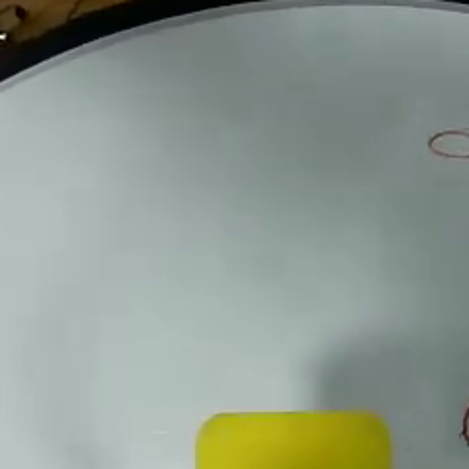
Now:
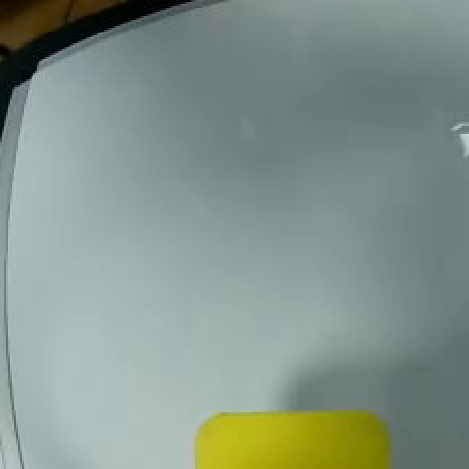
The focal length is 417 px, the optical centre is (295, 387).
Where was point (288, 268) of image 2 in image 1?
[97, 356]
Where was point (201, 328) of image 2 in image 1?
[35, 398]
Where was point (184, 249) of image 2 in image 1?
[30, 327]
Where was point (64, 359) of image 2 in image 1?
out of view
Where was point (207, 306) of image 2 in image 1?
[40, 381]
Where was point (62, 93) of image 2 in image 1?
out of view
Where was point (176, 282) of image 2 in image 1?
[22, 356]
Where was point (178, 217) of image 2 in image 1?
[30, 296]
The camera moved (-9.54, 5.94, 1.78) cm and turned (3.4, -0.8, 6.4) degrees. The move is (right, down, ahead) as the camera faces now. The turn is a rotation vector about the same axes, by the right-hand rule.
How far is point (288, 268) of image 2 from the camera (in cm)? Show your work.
In image 1: (97, 356)
Lens distortion: too large to triangulate
Depth ≈ 17.8 cm
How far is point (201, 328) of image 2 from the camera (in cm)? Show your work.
In image 1: (35, 398)
Lens distortion: too large to triangulate
Depth ≈ 17.7 cm
